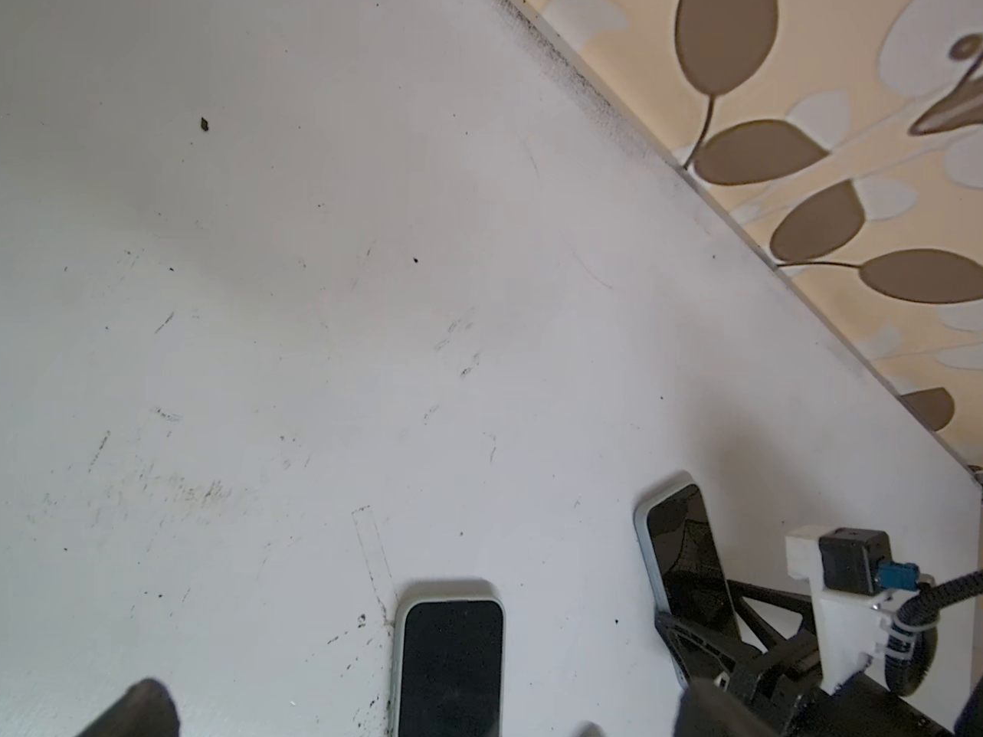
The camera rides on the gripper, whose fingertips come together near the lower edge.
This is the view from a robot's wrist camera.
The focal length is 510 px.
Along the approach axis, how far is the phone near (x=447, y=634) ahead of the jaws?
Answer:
16.3 centimetres.
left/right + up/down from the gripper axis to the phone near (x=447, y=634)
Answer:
1.5 centimetres right, 16.2 centimetres down.
